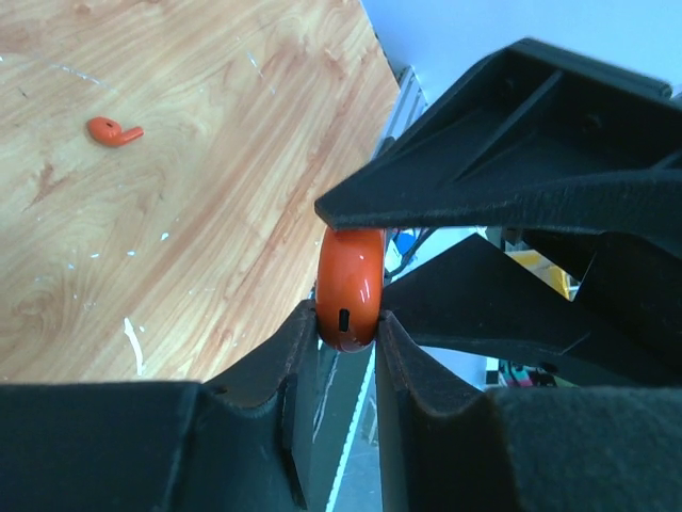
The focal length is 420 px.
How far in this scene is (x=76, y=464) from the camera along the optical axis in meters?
0.030

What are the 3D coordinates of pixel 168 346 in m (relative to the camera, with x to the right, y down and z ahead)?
(-0.113, 0.054, 0.261)

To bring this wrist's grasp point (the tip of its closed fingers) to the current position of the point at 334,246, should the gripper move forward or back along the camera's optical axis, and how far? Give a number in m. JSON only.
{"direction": "back", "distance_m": 0.026}

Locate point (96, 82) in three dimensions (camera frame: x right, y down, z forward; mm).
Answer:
(-150, -105, 245)

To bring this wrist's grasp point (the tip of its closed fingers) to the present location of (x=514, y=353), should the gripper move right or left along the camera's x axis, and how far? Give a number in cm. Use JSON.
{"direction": "right", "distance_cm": 6.3}

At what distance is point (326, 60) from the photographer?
1.564ft

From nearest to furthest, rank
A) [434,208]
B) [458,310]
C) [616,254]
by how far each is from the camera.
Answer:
[434,208]
[616,254]
[458,310]

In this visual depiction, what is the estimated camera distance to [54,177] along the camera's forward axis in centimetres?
21.9

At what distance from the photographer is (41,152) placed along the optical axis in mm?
215

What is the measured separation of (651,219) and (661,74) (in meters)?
0.706

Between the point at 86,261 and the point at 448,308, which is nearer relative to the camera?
the point at 448,308

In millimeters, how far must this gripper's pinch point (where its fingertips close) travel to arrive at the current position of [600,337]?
93

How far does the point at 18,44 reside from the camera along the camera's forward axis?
0.214 m

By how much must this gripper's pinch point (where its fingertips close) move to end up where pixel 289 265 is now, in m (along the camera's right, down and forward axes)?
(-0.051, -0.014, 0.220)

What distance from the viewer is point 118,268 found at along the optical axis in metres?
0.241

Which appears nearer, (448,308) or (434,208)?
(434,208)

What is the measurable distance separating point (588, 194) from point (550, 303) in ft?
0.240

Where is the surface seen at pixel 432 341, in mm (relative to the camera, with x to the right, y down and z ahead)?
(32, 31, 157)

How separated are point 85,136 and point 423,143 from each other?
0.205m

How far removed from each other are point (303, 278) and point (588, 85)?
0.298 m

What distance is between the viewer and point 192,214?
291 mm

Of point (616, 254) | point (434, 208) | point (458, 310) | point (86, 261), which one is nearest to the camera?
point (434, 208)

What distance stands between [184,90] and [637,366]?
1.028 ft

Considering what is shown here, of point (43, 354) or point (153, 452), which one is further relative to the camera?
point (43, 354)

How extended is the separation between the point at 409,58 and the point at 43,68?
0.603 meters

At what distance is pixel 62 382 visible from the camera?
0.213 meters

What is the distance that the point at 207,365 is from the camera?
0.927 ft
